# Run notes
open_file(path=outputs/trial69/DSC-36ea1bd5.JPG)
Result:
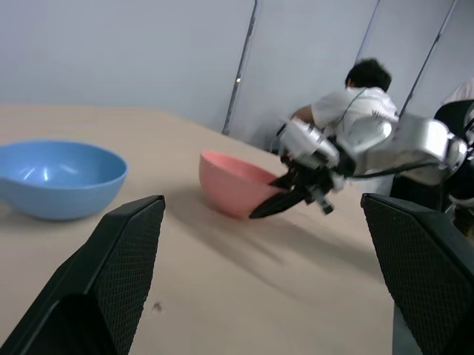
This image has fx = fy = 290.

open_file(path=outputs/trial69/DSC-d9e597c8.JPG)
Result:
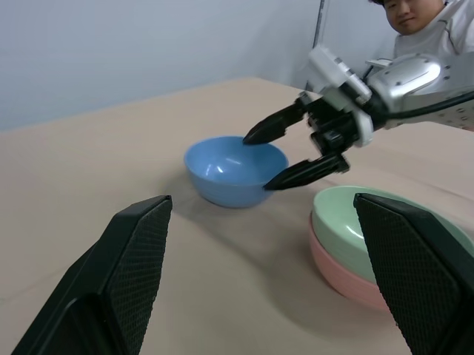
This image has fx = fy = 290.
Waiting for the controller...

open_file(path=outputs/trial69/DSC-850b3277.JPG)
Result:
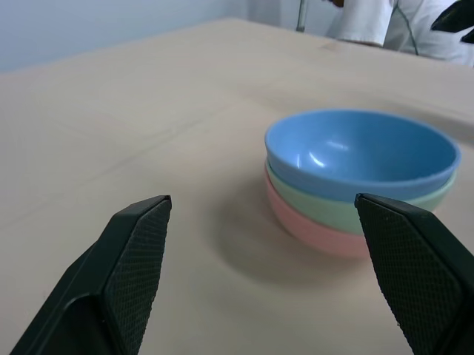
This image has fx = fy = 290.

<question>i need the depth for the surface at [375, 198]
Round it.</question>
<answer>Maybe 9cm.</answer>
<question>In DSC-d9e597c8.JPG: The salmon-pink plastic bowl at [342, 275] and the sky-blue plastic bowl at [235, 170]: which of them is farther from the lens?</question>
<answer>The sky-blue plastic bowl, it's more distant.</answer>
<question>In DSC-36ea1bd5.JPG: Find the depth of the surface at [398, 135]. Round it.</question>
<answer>Around 34cm.</answer>
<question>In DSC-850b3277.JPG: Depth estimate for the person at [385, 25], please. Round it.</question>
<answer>Maybe 86cm.</answer>
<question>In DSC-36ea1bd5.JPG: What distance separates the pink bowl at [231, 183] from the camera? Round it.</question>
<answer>It's roughly 36cm from the lens.</answer>
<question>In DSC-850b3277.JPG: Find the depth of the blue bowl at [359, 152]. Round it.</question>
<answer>Around 28cm.</answer>
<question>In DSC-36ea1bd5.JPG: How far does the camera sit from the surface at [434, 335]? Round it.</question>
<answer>Its depth is about 7cm.</answer>
